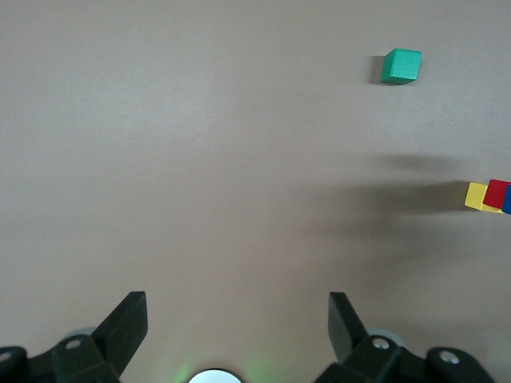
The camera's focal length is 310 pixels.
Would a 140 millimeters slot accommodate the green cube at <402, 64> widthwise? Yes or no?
yes
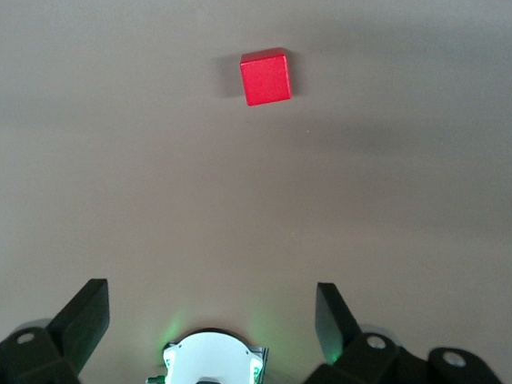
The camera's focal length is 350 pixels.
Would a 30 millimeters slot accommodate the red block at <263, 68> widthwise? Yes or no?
no
